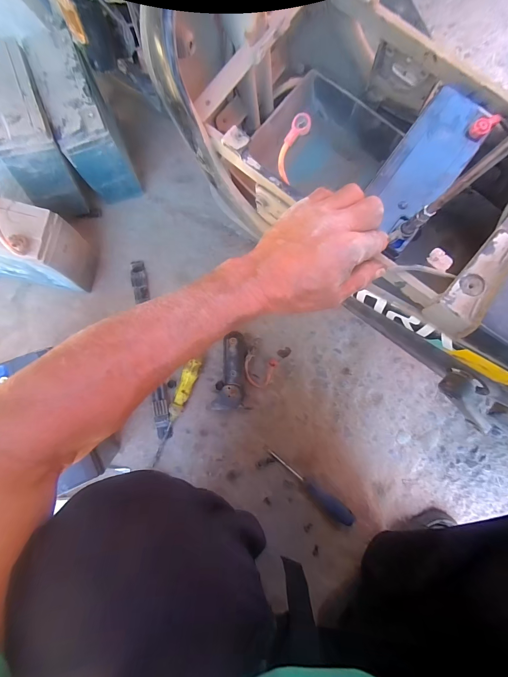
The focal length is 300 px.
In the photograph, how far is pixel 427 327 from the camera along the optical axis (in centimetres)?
32.6

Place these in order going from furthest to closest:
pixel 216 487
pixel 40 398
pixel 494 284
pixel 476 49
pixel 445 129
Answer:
1. pixel 476 49
2. pixel 216 487
3. pixel 445 129
4. pixel 494 284
5. pixel 40 398

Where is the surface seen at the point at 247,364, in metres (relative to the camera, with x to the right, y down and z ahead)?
(-0.012, 0.048, 0.554)

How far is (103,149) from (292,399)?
0.51 meters

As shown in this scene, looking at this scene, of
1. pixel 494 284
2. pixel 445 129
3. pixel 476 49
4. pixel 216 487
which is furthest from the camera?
pixel 476 49

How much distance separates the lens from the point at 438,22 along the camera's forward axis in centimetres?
69.6

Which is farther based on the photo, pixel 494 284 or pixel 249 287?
pixel 494 284

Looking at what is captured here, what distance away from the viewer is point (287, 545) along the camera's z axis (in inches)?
20.29

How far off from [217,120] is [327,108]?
0.596 ft

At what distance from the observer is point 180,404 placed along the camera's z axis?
53.1cm

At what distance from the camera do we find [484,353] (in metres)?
0.30

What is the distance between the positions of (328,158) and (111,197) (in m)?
0.40

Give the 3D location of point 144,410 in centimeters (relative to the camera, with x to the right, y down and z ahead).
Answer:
(-19.2, 12.6, 53.6)

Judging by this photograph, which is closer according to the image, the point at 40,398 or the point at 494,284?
the point at 40,398

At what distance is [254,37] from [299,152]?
0.653 ft

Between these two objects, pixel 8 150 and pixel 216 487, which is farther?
pixel 216 487

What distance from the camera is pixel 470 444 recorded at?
56.4 cm

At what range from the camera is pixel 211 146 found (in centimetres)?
34.1

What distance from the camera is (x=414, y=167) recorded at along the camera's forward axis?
317 millimetres

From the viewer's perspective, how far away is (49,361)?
0.696ft

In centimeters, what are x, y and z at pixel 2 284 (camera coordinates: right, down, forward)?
(-45.0, -9.6, 54.5)

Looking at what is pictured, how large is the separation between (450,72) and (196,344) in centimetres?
39.3

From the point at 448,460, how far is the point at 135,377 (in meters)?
0.59
